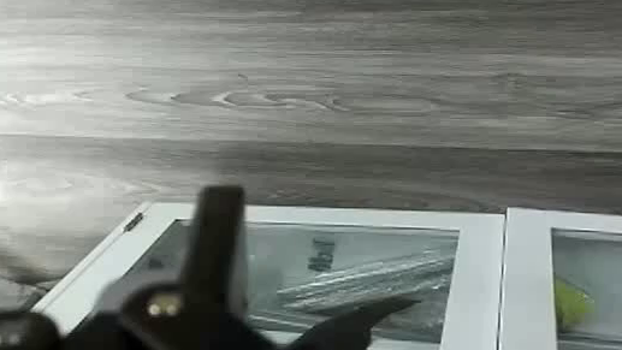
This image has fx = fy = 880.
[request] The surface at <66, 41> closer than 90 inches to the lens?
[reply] yes
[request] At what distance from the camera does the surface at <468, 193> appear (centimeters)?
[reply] approx. 152.8 centimeters
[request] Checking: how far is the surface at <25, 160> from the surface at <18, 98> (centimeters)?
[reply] approx. 12.6 centimeters
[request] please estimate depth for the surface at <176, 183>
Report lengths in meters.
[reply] approx. 1.653 meters
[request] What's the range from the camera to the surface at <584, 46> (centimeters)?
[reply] approx. 139.0 centimeters
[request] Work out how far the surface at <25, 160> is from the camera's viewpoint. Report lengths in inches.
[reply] approx. 67.4 inches
